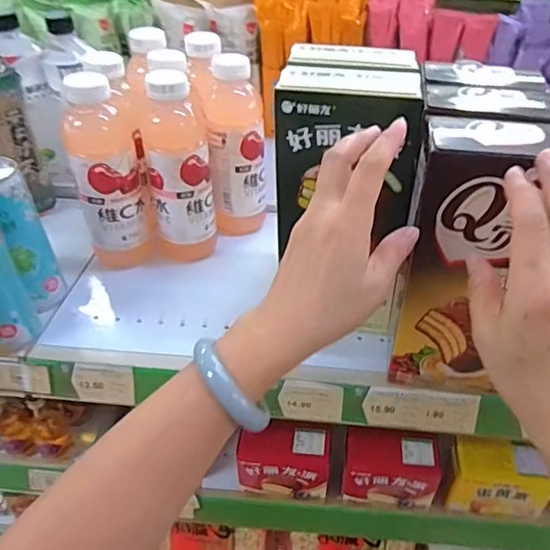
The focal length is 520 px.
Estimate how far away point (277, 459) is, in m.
0.60
